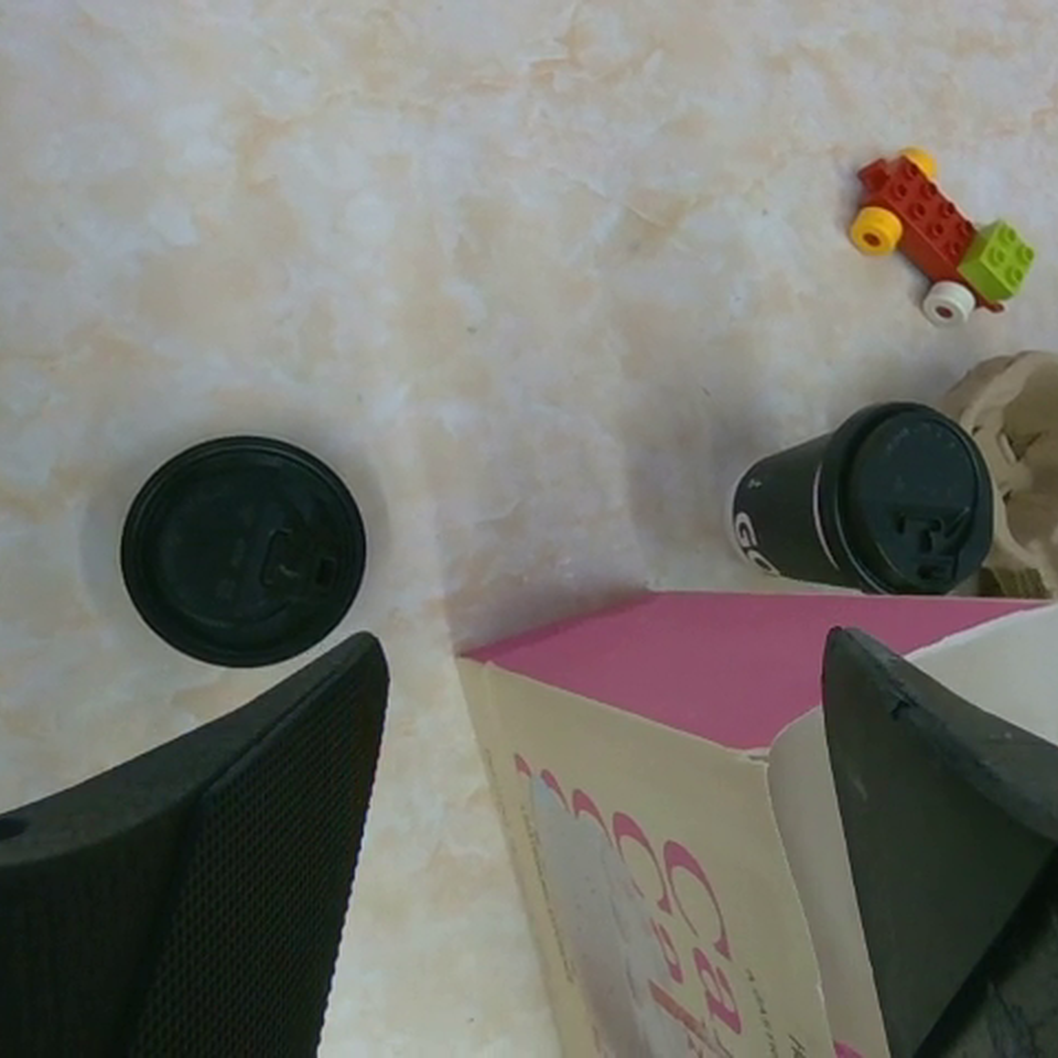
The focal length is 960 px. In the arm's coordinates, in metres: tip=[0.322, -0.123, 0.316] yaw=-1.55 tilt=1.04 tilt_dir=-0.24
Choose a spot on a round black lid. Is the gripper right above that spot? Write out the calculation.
Round black lid: pixel (915, 483)
Spot straight below the gripper: (328, 646)
Error right in the picture ≈ 0.227 m
Error up in the picture ≈ 0.071 m
Picture right, in the arm's axes = (cos(yaw), sin(yaw)) = (cos(-1.55), sin(-1.55)) = (0.021, -1.000)
Picture up, in the arm's axes = (-sin(yaw), cos(yaw)) = (1.000, 0.021)
Move = error right × picture right + error up × picture up = 0.227 × (0.021, -1.000) + 0.071 × (1.000, 0.021) = (0.076, -0.226) m
Goal = tip + move = (0.322, -0.123) + (0.076, -0.226) = (0.398, -0.349) m
Length of the move = √(0.076² + (-0.226)²) = 0.238 m
Lined up (within 0.02 m)? 0.238 ≥ 0.02, so no
